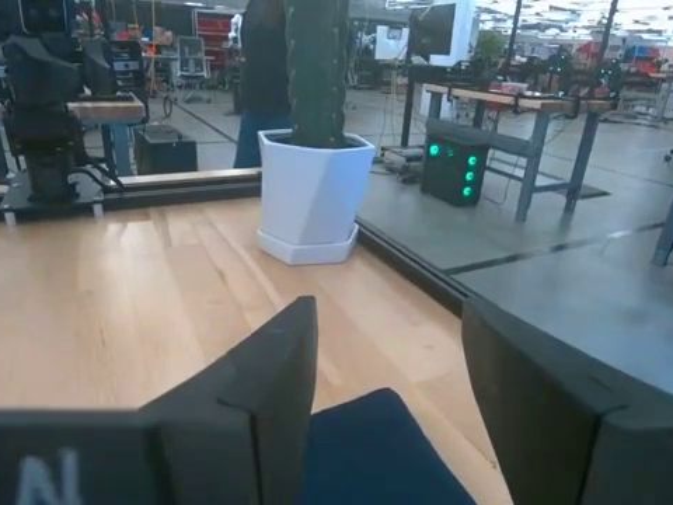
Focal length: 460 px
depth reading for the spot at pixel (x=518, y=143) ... 10 ft
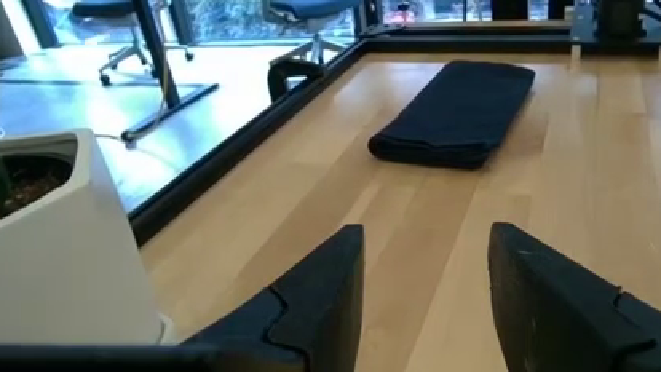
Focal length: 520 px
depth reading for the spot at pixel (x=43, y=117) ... 10 ft
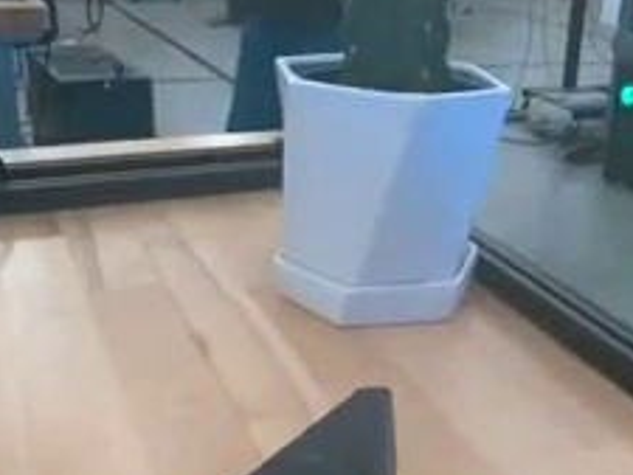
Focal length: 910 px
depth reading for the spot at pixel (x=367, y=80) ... 2 ft
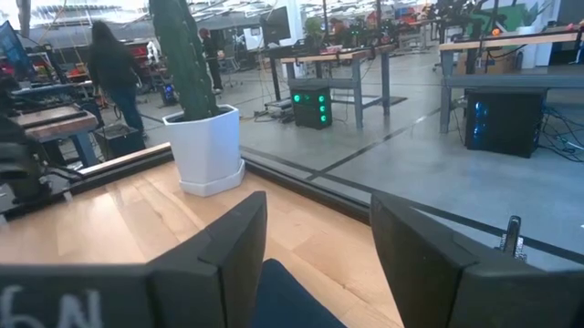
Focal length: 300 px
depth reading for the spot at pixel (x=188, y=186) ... 2 ft
